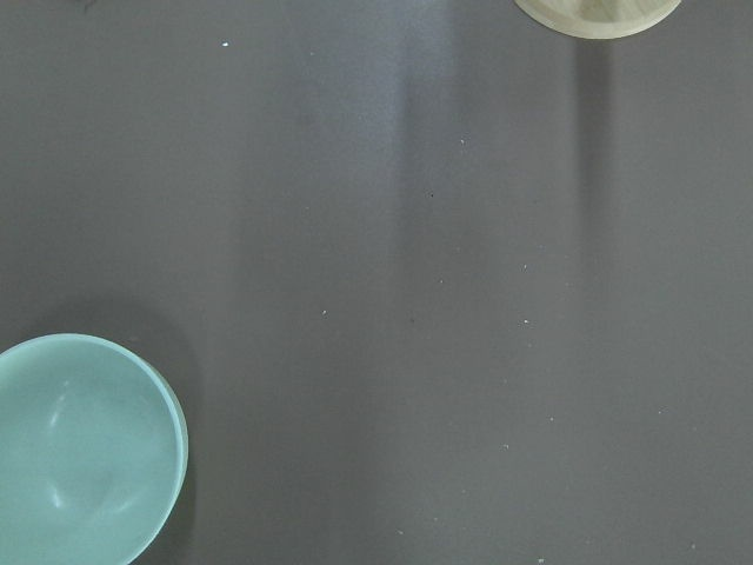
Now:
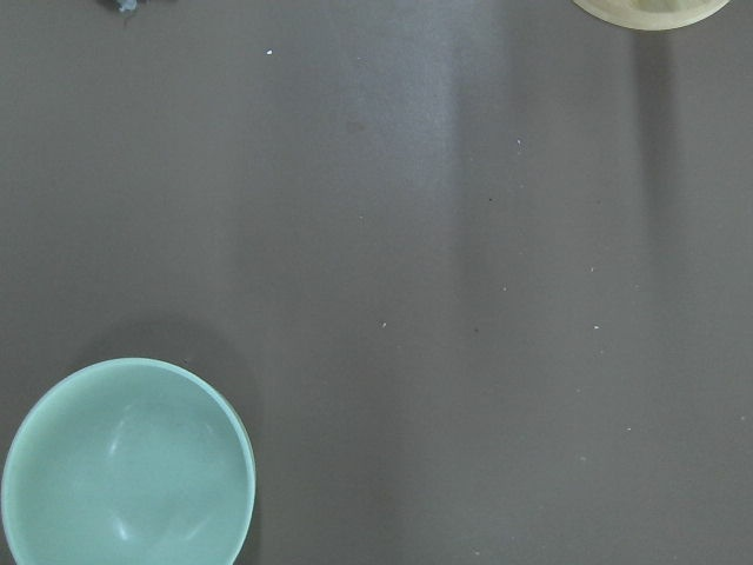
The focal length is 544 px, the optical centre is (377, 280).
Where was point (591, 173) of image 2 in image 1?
[529, 174]
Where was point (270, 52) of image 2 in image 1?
[226, 44]
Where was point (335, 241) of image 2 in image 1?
[281, 230]
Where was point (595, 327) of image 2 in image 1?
[525, 321]
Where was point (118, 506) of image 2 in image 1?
[57, 477]
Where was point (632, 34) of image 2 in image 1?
[575, 42]
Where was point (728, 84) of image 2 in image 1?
[664, 94]
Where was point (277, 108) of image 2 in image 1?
[230, 99]
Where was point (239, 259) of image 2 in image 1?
[186, 243]
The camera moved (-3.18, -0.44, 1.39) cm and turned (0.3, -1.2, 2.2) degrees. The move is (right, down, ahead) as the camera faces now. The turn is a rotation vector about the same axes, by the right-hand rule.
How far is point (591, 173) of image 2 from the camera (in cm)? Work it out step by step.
Same point in image 1: (529, 174)
Lens distortion: small
With the camera's turn undone = (529, 174) rotated by (-0.3, 1.2, -2.2) degrees = (537, 170)
Disparity in x = 537 − 591 = -54 px
Pixels from centre = 537 − 377 = 160 px
Depth = (focal length × move right − pixels from centre × move ahead) / disparity = (544 × (-3.18) − 160 × 1.39) / (-54) = (-1729.92 − 222.4) / (-54) = -1952.32 / (-54) = 36.2 cm
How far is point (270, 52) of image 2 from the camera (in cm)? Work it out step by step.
Same point in image 1: (226, 44)
Lens distortion: small
With the camera's turn undone = (226, 44) rotated by (-0.3, 1.2, -2.2) degrees = (230, 54)
Disparity in x = 230 − 270 = -40 px
Pixels from centre = 230 − 377 = -147 px
Depth = (focal length × move right − pixels from centre × move ahead) / disparity = (544 × (-3.18) − (-147) × 1.39) / (-40) = (-1729.92 − (-204.33)) / (-40) = -1525.59 / (-40) = 38.1 cm
